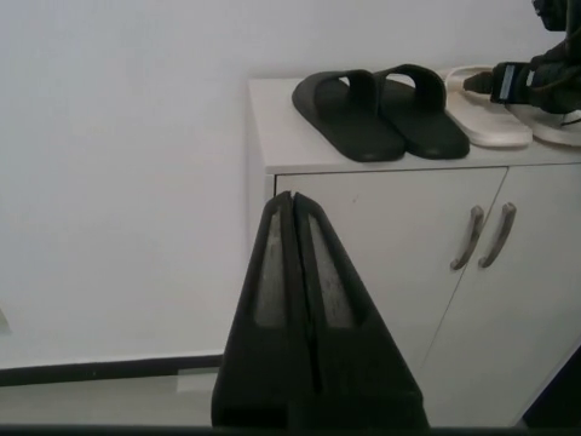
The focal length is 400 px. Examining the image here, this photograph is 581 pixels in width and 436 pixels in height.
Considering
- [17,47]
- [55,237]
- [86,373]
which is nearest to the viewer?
[17,47]

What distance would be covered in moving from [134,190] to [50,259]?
179 millimetres

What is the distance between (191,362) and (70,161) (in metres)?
0.43

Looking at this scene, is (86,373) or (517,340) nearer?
(517,340)

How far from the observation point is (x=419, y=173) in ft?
1.01

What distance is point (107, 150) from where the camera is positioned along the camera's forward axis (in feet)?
1.55

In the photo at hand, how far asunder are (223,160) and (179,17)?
6.74 inches

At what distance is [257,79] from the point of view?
450 mm

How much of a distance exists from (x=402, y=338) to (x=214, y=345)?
394 mm

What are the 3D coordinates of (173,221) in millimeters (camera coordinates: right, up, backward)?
(-166, -4, -546)

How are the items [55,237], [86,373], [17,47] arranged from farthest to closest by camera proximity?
[86,373]
[55,237]
[17,47]

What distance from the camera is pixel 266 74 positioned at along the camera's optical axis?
1.513 ft

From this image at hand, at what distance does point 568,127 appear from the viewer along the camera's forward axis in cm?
34.1

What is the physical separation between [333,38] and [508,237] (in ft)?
0.92

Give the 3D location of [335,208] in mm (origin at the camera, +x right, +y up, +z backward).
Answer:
(34, 7, -312)

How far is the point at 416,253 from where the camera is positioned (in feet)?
1.18

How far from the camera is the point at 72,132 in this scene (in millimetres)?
453

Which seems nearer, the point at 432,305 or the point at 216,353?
the point at 432,305

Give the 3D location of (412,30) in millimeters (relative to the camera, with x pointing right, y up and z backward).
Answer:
(140, 217, -467)

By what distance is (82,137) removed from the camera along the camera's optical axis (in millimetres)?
458

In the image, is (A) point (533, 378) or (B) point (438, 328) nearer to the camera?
(B) point (438, 328)

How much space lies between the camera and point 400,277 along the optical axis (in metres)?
0.38

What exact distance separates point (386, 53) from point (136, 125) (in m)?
0.31
